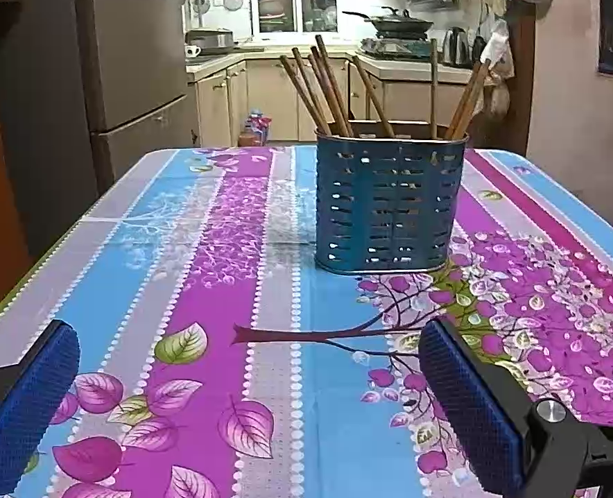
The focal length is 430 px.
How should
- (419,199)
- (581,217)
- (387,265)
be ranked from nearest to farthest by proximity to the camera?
(419,199), (387,265), (581,217)

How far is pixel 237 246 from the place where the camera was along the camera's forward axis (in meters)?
0.49

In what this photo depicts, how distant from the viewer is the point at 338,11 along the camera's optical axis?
3337 millimetres

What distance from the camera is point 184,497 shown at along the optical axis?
0.22 m

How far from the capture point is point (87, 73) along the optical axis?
81.0 centimetres

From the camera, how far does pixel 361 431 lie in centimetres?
27.4

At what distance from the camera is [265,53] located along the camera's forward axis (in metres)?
3.07

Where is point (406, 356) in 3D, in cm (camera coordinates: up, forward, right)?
(-8.9, 33.7, 8.2)

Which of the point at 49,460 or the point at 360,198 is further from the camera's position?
the point at 360,198

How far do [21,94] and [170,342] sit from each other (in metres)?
0.88

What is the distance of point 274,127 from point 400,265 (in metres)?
3.02

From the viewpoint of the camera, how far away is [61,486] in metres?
0.21

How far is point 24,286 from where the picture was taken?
0.39 metres

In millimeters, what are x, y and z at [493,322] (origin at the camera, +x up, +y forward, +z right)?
(-71, 369, 175)

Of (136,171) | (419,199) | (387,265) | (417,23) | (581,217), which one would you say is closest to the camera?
(419,199)

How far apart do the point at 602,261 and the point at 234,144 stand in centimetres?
249.6

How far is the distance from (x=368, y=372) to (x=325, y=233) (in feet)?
0.53

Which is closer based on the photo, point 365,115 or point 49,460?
point 49,460

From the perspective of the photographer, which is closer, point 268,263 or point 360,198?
point 360,198

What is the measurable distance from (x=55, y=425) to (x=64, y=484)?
5.4 cm

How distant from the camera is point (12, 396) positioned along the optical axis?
2.74 inches

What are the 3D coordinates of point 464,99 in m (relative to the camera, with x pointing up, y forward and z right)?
(0.149, 0.405, 0.168)

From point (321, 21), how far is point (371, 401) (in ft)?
12.31
